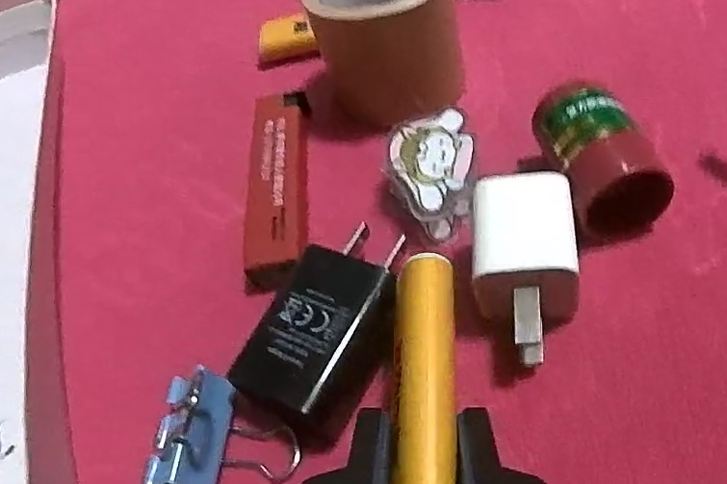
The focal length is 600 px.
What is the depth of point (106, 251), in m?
0.19
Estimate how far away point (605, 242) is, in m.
0.17
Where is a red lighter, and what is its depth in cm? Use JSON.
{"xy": [273, 178], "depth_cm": 18.2}
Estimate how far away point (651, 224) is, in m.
0.17
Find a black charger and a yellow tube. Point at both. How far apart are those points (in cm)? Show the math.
Black charger: at (319, 328), depth ≈ 14.0 cm
Yellow tube: at (420, 397), depth ≈ 11.2 cm
Offset across the image ≈ 2.6 cm
Depth offset = 14.0 - 11.2 = 2.8 cm
Total distance = sqrt(offset across the image^2 + depth offset^2) = sqrt(2.6^2 + 2.8^2) = 3.8 cm
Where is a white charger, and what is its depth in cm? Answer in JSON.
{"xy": [526, 243], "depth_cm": 13.8}
